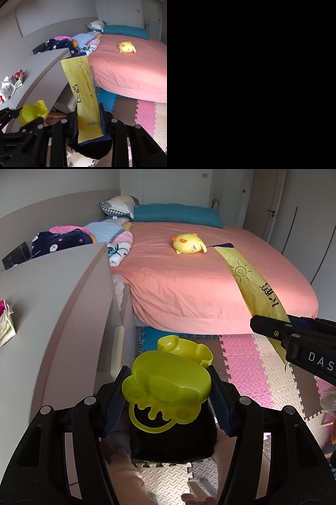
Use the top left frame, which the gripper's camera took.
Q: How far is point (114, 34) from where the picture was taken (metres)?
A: Point (114, 34) has a depth from the camera of 1.418 m.
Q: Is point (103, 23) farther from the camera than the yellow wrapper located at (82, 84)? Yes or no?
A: Yes
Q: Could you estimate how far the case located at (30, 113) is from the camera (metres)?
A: From where the picture was taken, the case located at (30, 113) is about 0.118 m away.
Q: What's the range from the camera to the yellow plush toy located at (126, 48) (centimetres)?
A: Seen from the camera, the yellow plush toy located at (126, 48) lies at a depth of 73.6 cm.
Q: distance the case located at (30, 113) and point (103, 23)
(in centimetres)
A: The distance separating the case located at (30, 113) and point (103, 23) is roughly 212.0 cm.
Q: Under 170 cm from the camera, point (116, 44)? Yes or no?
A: Yes
